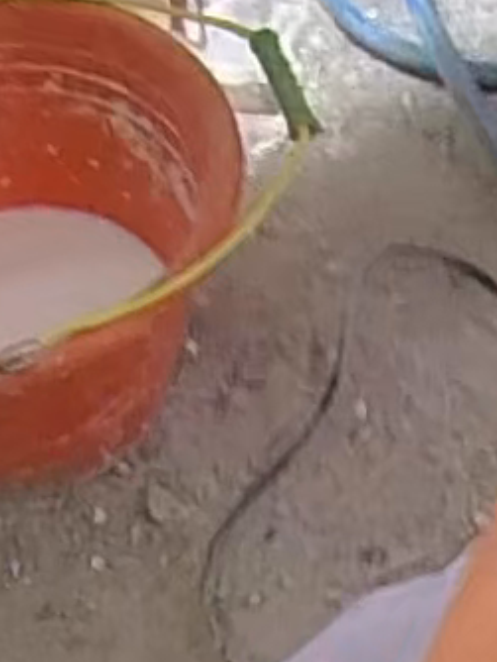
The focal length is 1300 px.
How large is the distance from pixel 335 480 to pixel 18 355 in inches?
10.21

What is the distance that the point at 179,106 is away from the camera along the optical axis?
753 mm

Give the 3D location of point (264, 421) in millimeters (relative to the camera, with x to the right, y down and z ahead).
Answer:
(10, 58, 831)

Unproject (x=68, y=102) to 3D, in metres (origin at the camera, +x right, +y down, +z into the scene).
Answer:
(-0.110, -0.137, 0.810)

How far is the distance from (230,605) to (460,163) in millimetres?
384

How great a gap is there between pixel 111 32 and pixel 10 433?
0.236 m

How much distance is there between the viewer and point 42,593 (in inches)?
30.02

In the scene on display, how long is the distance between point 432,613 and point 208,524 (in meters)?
0.255

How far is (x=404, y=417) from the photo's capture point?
2.721ft

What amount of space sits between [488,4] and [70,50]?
41.7 centimetres

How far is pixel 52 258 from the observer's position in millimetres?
859

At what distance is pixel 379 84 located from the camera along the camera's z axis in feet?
3.282

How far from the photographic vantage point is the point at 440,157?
0.962 meters

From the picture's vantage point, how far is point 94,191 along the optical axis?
852 mm

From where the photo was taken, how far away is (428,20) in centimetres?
103.0

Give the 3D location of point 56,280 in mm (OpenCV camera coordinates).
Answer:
(-125, -32, 857)

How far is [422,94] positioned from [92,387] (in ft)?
1.409

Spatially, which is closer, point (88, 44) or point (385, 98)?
point (88, 44)

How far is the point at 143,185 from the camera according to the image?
0.826 metres

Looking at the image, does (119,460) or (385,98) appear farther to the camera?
(385,98)
